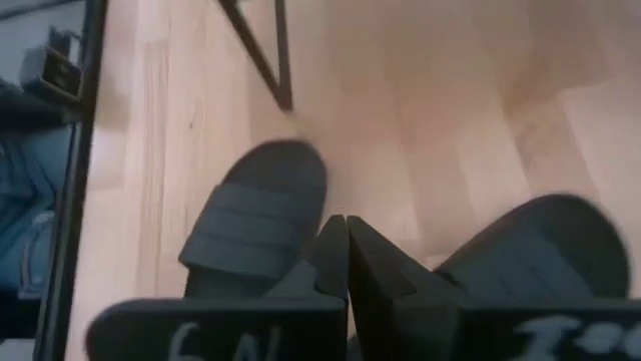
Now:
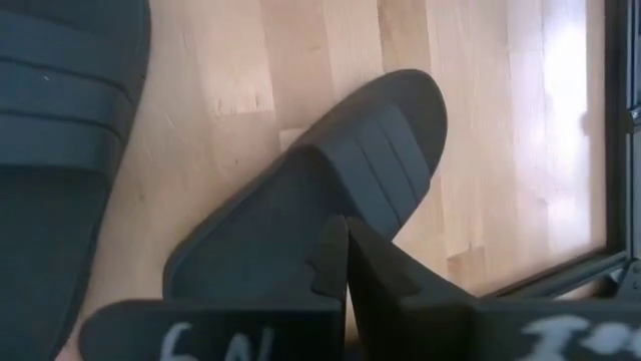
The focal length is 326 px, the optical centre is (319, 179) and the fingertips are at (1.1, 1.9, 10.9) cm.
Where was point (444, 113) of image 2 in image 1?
[619, 242]
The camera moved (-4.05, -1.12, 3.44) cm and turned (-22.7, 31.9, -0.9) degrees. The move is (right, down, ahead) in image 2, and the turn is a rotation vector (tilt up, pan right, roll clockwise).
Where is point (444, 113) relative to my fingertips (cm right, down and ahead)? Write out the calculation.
In image 1: (619, 242)
Lens distortion: small
With the camera's turn undone = (619, 242) rotated by (22.7, -31.9, 0.9) degrees = (380, 111)
Disparity in x = 380 - 444 = -64 px
Pixels from centre = 380 - 319 = 61 px
Depth = (focal length * move right - pixels from centre * move ahead) / disparity = (326 * (-4.05) - 61 * 3.44) / (-64) = (-1320.3 - 209.84) / (-64) = -1530.14 / (-64) = 23.9 cm
Right of the camera = (x - centre x) * depth / focal length = (444 - 319) * 23.9 / 326 = 9.2 cm
Down from the camera = (y - centre y) * depth / focal length = (113 - 179) * 23.9 / 326 = -4.8 cm
From the fingertips = (right, down, depth) - fingertips = (9.2, -4.8, 23.9) - (1.1, 1.9, 10.9) = (8.1, -6.7, 13.0) cm
Between the fingers? no
